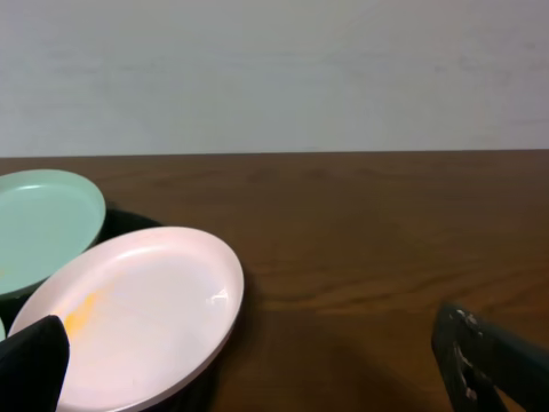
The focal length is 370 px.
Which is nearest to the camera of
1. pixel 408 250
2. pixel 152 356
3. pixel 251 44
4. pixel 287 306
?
pixel 152 356

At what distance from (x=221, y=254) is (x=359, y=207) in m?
0.22

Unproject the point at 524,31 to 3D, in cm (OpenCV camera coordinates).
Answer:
(34.2, -24.0, 54.1)

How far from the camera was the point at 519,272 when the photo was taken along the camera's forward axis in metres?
0.37

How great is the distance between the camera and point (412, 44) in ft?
1.77

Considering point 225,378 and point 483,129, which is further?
point 483,129

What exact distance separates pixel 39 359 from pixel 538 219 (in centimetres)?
51.9

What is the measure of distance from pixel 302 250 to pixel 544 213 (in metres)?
0.30

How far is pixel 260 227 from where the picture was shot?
0.43 m

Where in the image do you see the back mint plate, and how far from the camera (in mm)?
(7,224), 379 mm

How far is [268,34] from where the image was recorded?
520 millimetres

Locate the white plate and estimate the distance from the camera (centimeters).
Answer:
[145, 309], 29.7 centimeters

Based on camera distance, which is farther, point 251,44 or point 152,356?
point 251,44

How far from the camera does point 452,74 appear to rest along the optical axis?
567 millimetres

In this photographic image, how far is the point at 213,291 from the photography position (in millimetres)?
302

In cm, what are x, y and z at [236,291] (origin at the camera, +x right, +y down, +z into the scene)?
(-3.0, 6.6, 28.7)

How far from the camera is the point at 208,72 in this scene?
0.54 m

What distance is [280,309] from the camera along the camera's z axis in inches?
12.69

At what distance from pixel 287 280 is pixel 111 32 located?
0.42m
